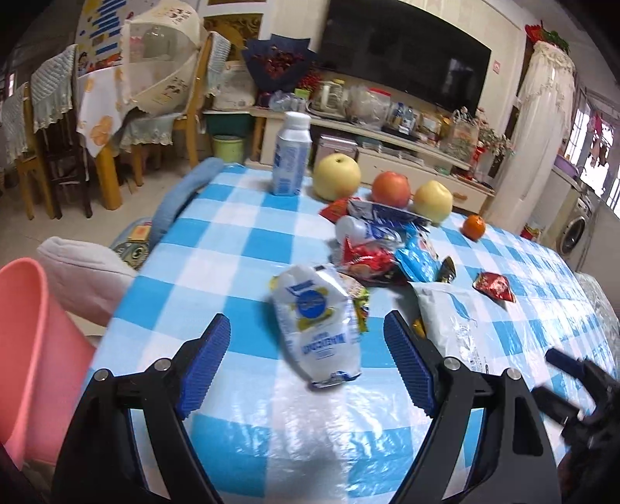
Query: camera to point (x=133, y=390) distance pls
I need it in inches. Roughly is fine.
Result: 2 in.
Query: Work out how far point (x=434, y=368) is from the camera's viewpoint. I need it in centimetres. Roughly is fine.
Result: 7 cm.
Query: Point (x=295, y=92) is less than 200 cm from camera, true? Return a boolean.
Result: true
